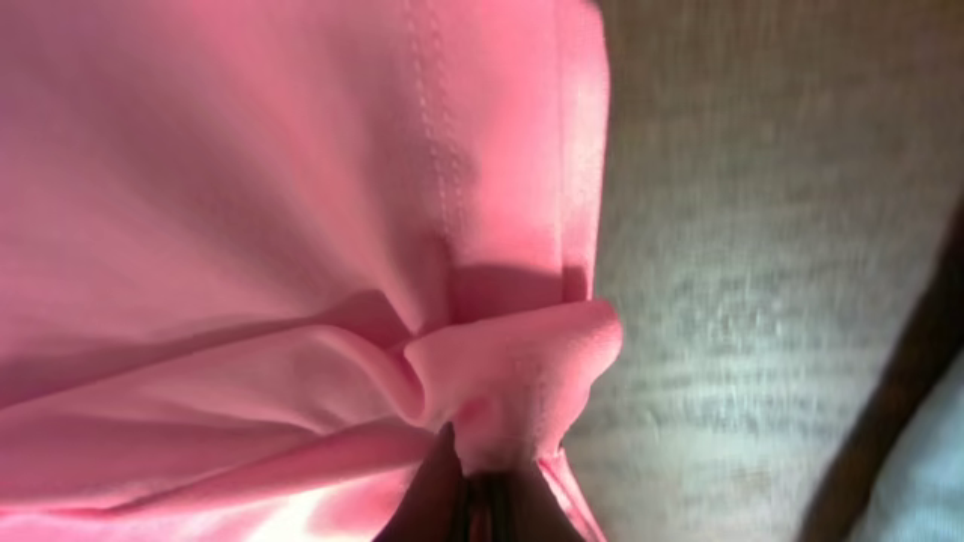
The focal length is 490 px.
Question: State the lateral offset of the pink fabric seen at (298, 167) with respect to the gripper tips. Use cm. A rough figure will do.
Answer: left: 3

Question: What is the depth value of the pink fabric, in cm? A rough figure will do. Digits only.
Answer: 8

